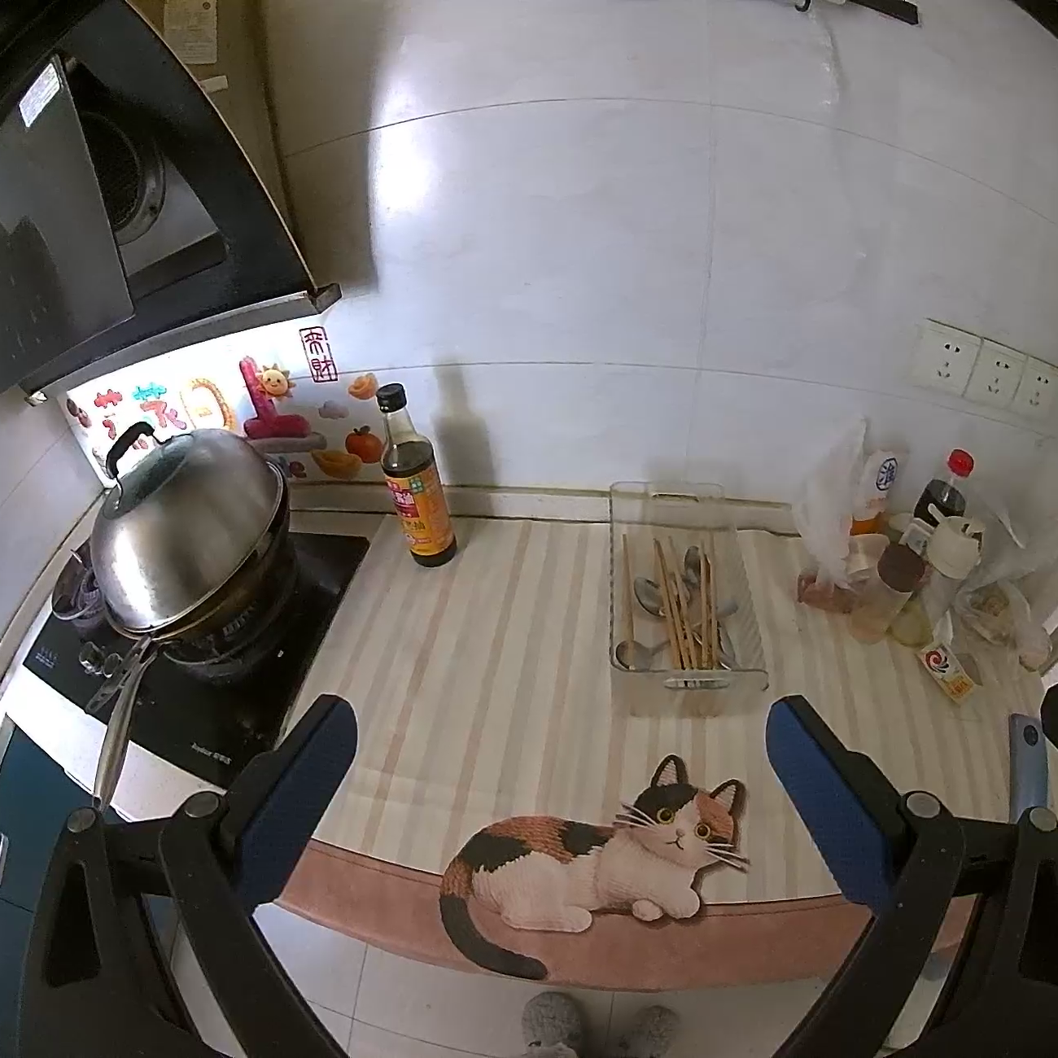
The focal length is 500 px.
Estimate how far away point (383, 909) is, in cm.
33.8
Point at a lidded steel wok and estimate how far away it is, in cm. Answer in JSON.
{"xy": [190, 537], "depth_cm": 40.3}
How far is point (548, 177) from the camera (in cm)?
36.5
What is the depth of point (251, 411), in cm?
60.2
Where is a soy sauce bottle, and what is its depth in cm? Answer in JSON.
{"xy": [413, 496], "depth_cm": 53.8}
